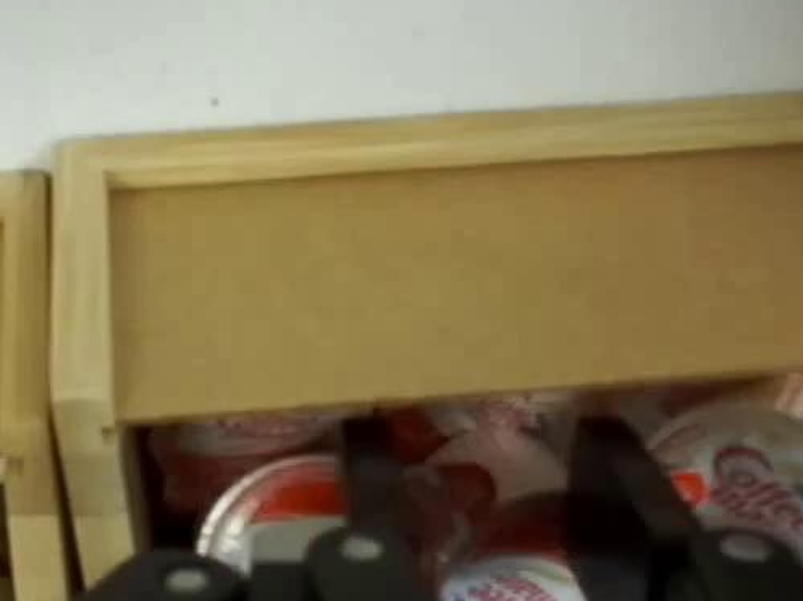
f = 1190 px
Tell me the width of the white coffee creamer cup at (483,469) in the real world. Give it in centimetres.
about 1.1 cm
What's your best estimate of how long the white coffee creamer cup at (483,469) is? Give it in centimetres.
about 1.6 cm
